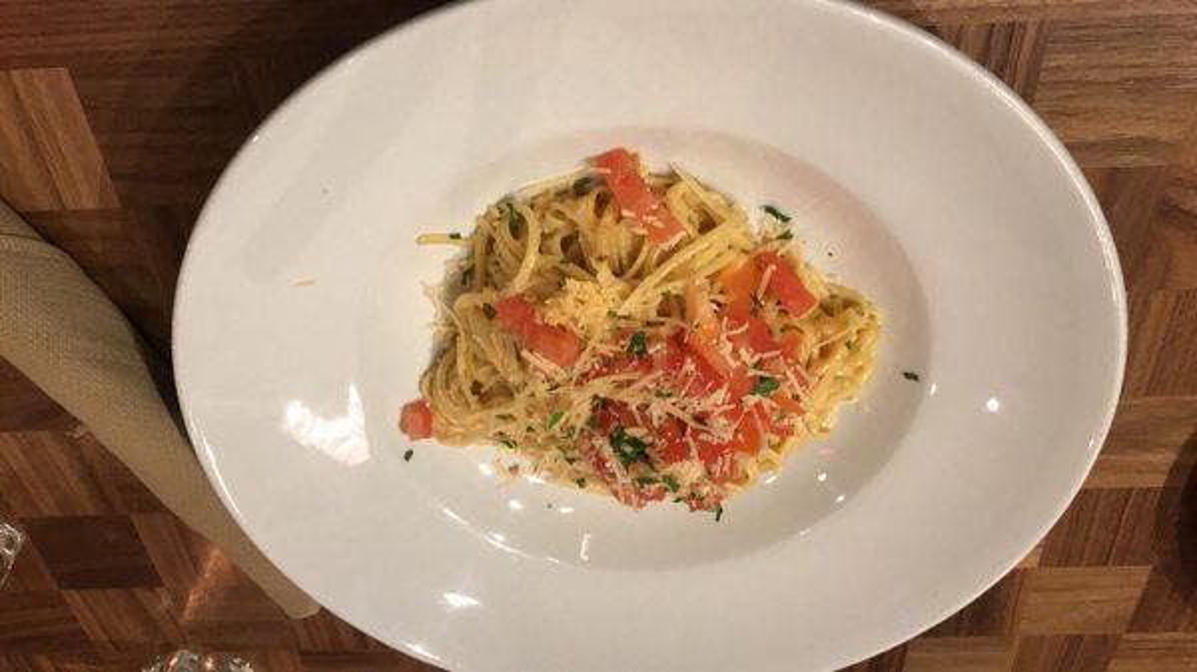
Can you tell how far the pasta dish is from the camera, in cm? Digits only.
47.9
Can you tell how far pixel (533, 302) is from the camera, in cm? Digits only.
47.5
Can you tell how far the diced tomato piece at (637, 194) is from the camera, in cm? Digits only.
45.4
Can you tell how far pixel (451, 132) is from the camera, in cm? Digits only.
42.4
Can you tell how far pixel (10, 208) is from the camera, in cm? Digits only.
49.1
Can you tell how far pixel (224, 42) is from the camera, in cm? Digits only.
45.4
